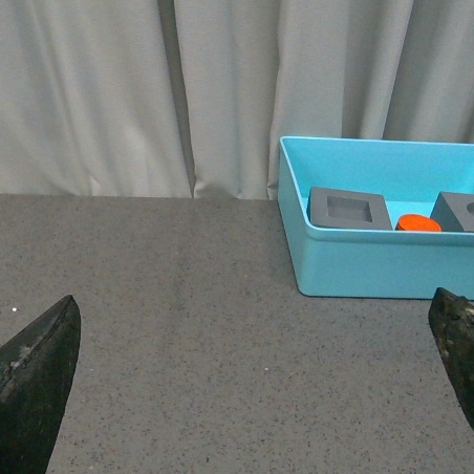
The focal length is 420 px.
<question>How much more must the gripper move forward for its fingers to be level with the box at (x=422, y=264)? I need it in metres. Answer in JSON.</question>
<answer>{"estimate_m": 0.290}</answer>
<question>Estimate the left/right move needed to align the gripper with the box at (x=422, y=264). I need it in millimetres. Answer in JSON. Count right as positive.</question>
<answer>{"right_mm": 219}</answer>
